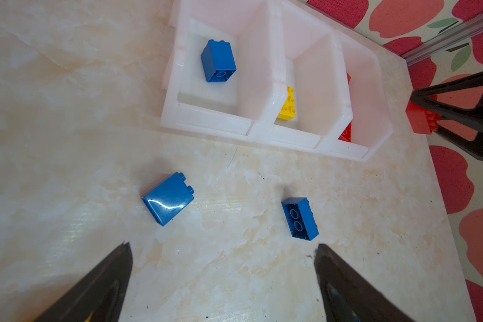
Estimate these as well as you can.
if the fingers only open to 3 inches, is the blue brick located at [295, 205] narrow enough for them?
Options: Yes | No
Yes

If the blue lego located at [168, 199] stays put, which way does the blue brick located at [295, 205] go to reach it, right or left?
Options: left | right
left

Across the image, toward the yellow lego located at [287, 113], which way does the blue lego located at [168, 199] need to go? Left or right?
Options: right | left
right

Toward the yellow lego located at [287, 113]: does the blue lego located at [168, 199] go closer to the camera or farther from the camera?
Options: farther | closer
farther

Which direction on screen, down or up, brings the blue lego located at [168, 199] to the yellow lego located at [287, 113]?
Options: up | down
up

can you tell me if the yellow lego located at [287, 113] is down or up from the blue brick located at [295, 205] in the picture?
Options: down | up
up

